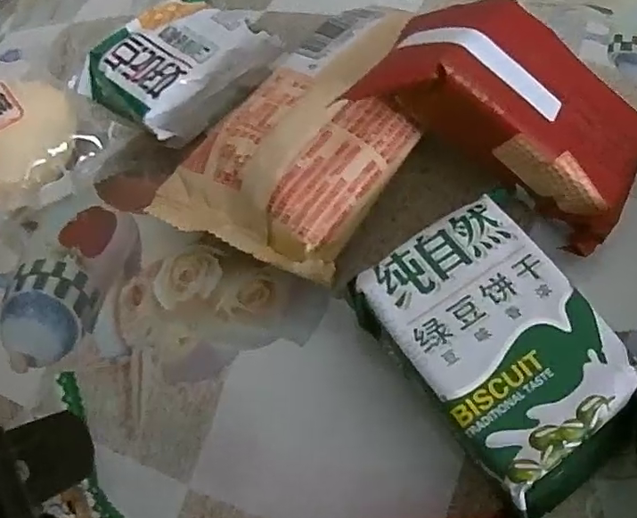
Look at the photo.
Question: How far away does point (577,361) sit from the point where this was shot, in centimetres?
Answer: ~10.3 cm.

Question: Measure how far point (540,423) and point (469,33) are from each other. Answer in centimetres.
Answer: ~9.4 cm.

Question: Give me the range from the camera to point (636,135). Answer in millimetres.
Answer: ~135 mm.

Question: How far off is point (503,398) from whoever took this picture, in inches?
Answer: ~4.1 in.

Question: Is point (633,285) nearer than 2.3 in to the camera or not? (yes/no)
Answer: No.

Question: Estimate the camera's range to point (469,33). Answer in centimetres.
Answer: ~12.5 cm.

